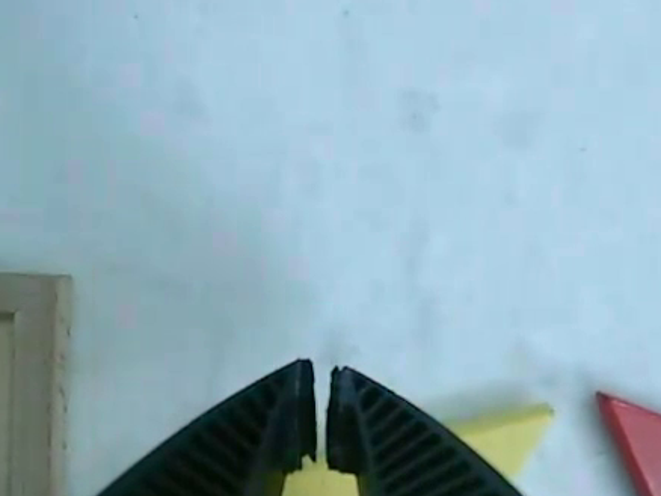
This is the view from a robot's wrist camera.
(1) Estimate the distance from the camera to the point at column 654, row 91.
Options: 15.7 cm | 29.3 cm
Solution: 15.7 cm
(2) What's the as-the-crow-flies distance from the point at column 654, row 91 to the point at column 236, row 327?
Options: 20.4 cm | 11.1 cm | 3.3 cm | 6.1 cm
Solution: 11.1 cm
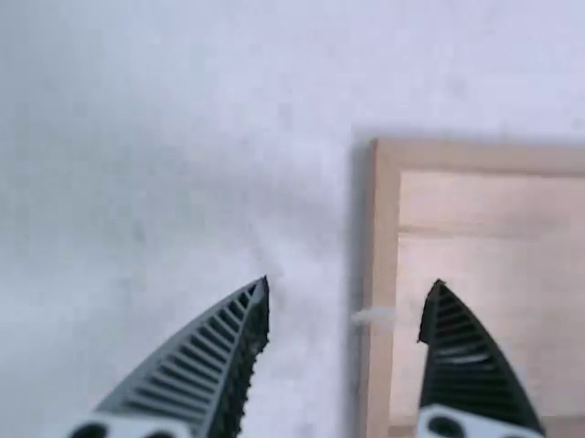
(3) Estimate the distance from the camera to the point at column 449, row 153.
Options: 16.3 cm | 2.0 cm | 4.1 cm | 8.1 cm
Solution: 16.3 cm
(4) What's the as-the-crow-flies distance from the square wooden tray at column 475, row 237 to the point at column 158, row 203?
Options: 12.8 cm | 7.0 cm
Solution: 12.8 cm
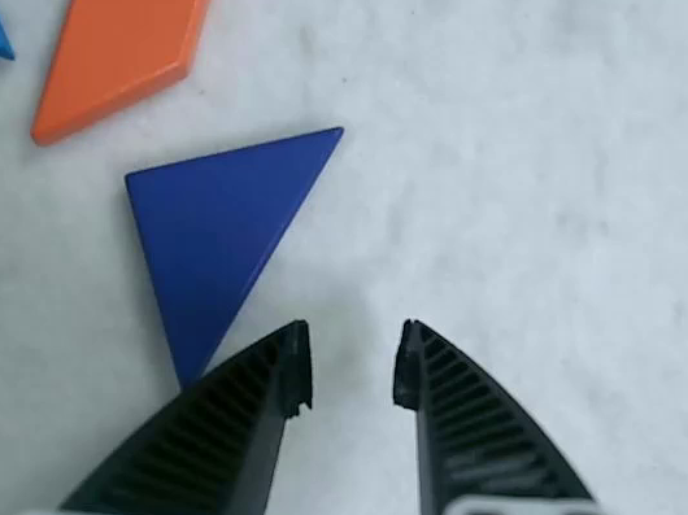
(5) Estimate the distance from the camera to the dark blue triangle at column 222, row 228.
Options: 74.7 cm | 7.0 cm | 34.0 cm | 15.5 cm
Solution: 15.5 cm
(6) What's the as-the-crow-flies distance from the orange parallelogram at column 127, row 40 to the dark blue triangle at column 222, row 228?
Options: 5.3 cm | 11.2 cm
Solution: 5.3 cm
